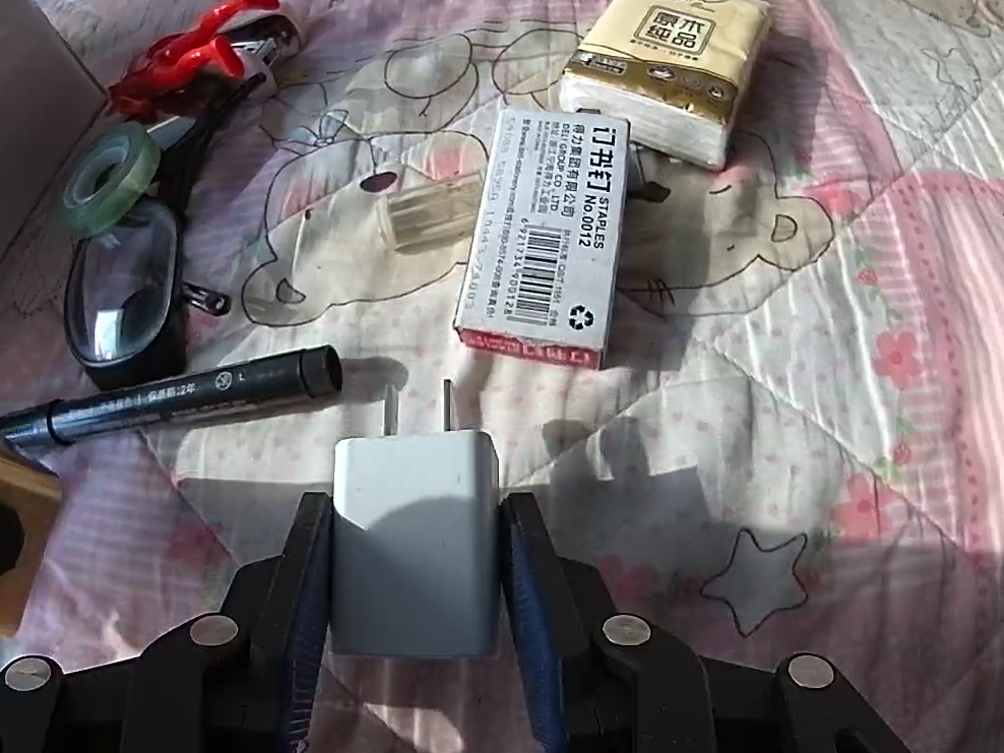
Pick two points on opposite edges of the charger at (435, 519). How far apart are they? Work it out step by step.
Physical span: about 3.0 cm
Opposite edges: (333, 519), (496, 519)
Span in pixels = 496 - 333 = 163 px
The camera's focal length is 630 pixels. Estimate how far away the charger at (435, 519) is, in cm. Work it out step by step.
Distance from the camera = focal length * physical span / span in pixels = 630 * 3.0 / 163 = 11.6 cm
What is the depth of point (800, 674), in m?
0.063
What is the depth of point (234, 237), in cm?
21.0
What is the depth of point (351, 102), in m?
0.226
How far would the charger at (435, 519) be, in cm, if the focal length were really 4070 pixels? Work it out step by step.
Distance from the camera = focal length * physical span / span in pixels = 4070 * 3.0 / 163 = 74.9 cm
